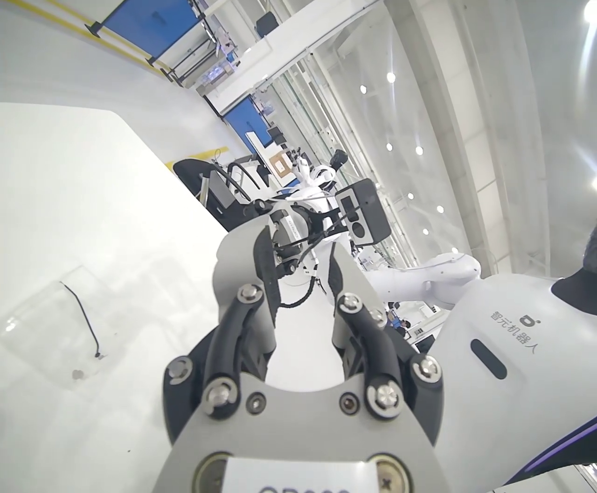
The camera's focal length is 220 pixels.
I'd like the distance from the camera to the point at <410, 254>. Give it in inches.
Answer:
275.9 inches
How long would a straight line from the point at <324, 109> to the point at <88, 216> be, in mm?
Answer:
6553 millimetres
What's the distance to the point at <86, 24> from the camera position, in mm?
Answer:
1935 millimetres
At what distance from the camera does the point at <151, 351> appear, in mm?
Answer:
304 millimetres
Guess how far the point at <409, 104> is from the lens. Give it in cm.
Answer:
531.7 centimetres
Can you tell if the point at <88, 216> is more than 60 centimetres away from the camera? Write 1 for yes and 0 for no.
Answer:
0
